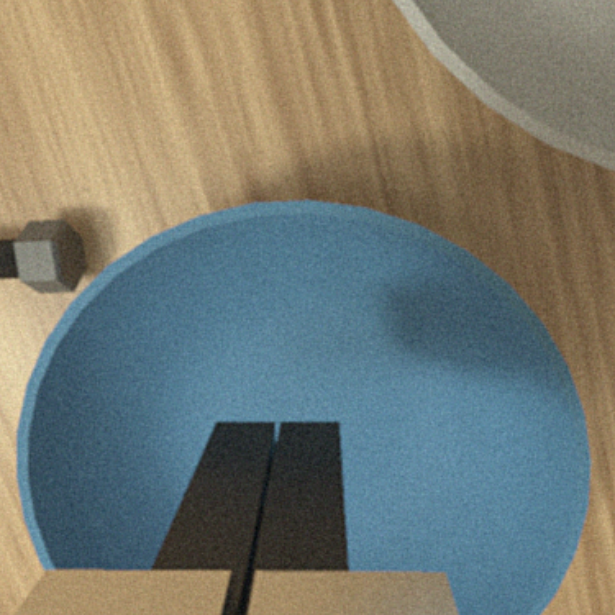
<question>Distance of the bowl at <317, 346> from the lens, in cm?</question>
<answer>It's about 17.1 centimetres away.</answer>
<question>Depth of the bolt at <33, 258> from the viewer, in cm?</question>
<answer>I'd say 15.3 centimetres.</answer>
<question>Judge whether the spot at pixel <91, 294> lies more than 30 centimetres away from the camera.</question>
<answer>No</answer>
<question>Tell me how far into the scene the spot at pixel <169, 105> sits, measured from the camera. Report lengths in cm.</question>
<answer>16.1 centimetres from the camera.</answer>
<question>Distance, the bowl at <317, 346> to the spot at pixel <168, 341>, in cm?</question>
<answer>Approximately 4.5 centimetres.</answer>
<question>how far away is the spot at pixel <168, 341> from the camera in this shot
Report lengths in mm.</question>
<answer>Roughly 163 millimetres.</answer>
